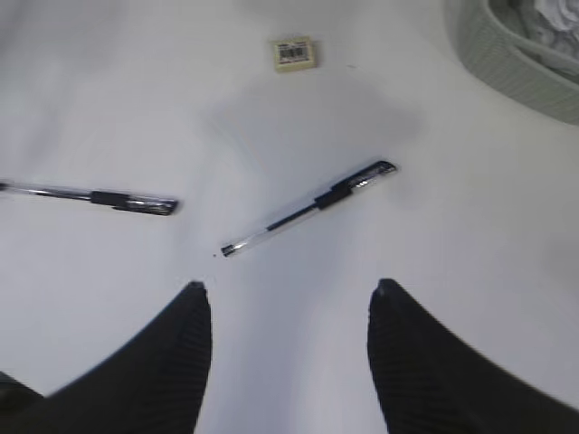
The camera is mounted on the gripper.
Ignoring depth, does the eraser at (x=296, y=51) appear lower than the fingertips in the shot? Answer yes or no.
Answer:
No
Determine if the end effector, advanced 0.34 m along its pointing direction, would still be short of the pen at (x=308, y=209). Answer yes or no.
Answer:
No
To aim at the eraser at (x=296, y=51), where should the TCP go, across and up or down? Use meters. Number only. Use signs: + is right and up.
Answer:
0.013, 0.034
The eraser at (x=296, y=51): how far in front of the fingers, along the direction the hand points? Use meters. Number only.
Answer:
0.272
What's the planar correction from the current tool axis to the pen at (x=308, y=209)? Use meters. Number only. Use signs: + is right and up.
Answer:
0.021, -0.077
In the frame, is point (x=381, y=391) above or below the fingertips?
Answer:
Below
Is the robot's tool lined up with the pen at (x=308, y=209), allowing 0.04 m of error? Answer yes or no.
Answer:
No
